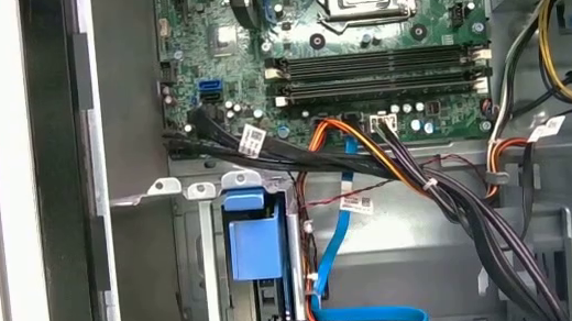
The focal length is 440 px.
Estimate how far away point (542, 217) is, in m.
0.33
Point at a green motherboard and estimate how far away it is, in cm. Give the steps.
Pixel: (305, 13)
Edge pixels: (156, 24), (485, 24)
Apparent size = 485 − 156 = 329 px
True size ≈ 24.6 cm
Depth = focal length × true size ÷ apparent size = 440 × 24.6 ÷ 329 = 32.9 cm
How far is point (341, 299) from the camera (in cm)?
35.1
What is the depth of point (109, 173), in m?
0.19
